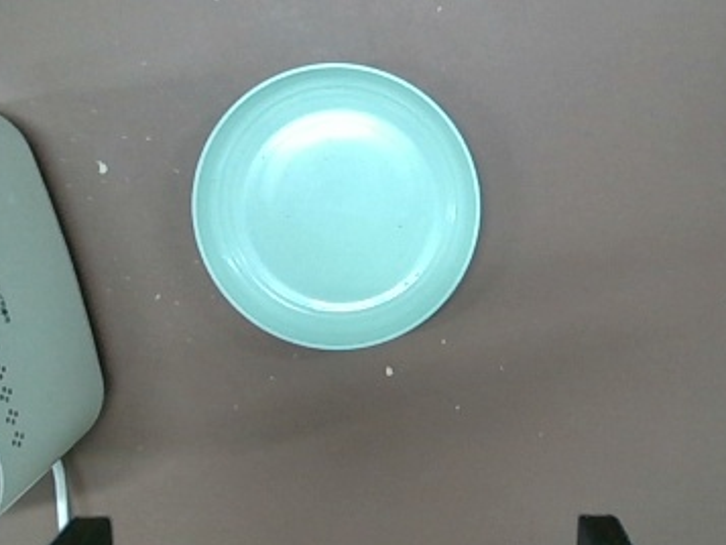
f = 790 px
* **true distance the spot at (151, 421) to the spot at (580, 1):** 43.8 cm
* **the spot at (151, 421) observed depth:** 60.3 cm
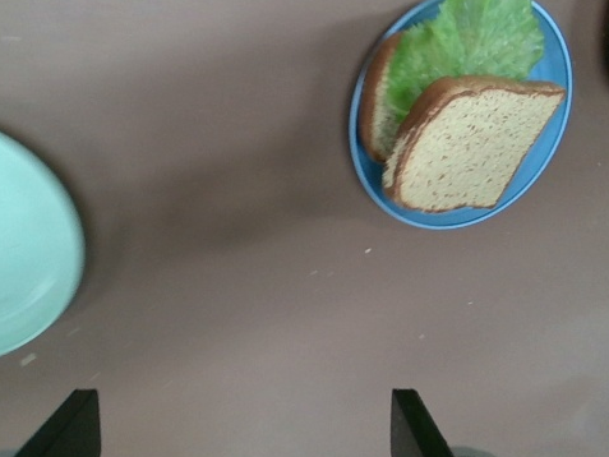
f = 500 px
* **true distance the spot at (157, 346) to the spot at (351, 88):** 28.3 cm
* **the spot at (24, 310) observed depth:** 38.4 cm
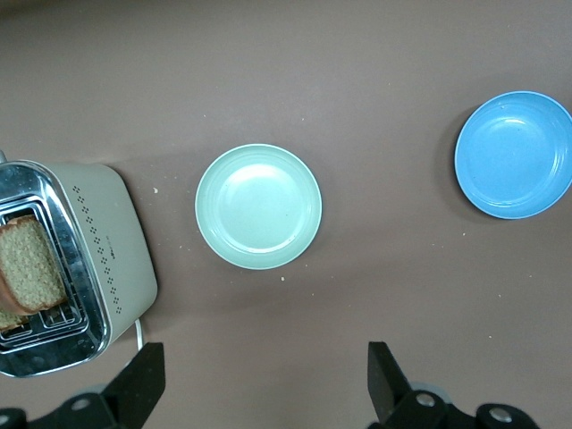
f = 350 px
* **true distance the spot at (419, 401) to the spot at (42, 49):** 68.2 cm
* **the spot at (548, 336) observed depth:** 60.3 cm
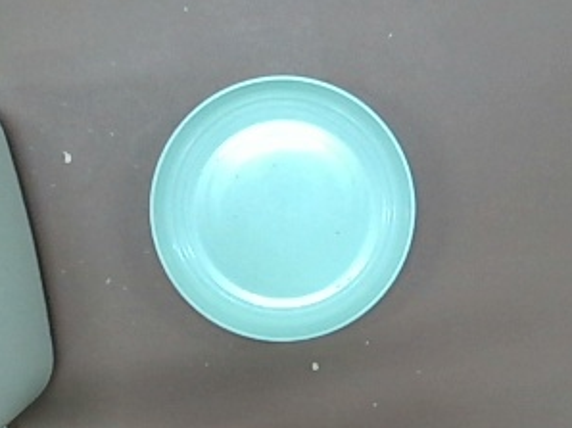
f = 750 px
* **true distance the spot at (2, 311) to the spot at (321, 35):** 30.7 cm
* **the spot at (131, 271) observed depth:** 58.7 cm
